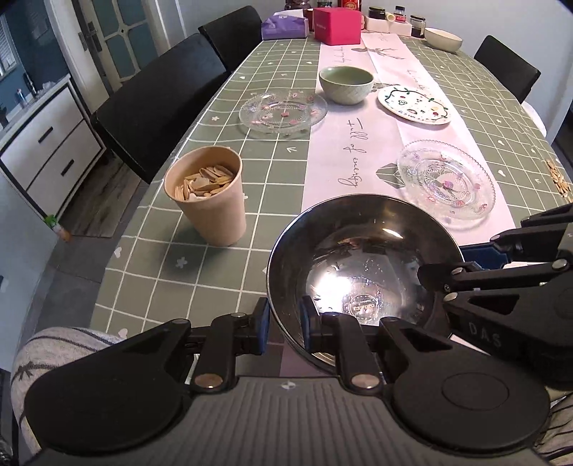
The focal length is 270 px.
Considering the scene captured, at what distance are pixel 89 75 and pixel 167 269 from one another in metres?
1.835

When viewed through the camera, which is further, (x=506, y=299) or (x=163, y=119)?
(x=163, y=119)

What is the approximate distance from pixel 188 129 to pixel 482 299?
0.474m

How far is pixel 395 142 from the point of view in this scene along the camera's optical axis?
35.8cm

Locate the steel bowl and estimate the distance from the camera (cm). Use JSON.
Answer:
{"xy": [362, 272], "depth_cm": 17.4}

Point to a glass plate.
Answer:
[448,183]

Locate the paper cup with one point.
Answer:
(208, 194)

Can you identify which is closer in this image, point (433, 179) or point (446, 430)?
point (446, 430)

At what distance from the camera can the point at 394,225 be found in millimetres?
180

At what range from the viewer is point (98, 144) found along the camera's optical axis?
4.809ft

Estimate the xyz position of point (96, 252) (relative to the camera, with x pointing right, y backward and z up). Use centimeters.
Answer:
(-103.3, -118.2, -7.1)

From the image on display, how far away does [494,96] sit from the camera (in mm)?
455

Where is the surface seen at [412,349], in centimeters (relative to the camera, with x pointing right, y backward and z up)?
(3.7, -6.9, -3.3)

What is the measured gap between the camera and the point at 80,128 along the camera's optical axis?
126.5cm

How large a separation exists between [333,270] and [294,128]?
287 millimetres

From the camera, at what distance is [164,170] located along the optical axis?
352 mm

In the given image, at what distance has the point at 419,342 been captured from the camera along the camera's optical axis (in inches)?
3.01

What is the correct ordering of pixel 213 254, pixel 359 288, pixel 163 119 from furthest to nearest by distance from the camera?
pixel 163 119, pixel 213 254, pixel 359 288

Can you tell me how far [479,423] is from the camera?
3.5 cm

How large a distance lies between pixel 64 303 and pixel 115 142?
4.176 feet
